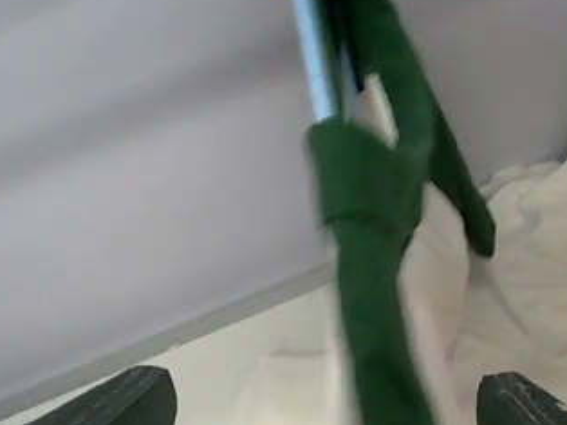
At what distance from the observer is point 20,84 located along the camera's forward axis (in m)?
0.504

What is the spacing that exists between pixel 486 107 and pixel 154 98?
0.280 metres

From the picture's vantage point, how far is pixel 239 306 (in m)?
0.690

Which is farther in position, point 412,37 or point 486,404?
point 412,37

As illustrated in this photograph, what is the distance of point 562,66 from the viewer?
0.600m

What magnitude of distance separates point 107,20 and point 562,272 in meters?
0.399

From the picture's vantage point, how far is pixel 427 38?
55.4cm

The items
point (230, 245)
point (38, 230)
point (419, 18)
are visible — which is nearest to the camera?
point (419, 18)

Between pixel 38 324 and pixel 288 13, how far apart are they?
0.365m

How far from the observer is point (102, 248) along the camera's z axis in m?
0.620

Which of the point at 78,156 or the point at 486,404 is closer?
the point at 486,404

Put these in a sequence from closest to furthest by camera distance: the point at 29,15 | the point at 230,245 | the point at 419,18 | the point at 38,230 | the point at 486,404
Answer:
the point at 486,404 < the point at 29,15 < the point at 419,18 < the point at 38,230 < the point at 230,245

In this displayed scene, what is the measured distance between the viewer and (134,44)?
50.3 centimetres

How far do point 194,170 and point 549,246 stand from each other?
12.11 inches

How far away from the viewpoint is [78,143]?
0.545m

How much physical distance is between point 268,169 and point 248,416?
0.698 feet

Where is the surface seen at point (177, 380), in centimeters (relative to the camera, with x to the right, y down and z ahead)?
(-9.8, 15.7, 65.6)

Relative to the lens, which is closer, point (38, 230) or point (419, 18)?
point (419, 18)

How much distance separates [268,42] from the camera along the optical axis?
1.724ft

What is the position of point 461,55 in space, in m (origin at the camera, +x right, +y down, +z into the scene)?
(0.143, -0.124, 0.571)

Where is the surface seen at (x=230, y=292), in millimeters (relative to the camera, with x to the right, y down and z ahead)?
(-51, 79, 697)

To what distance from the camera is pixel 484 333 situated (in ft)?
1.875

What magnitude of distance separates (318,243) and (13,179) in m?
0.271
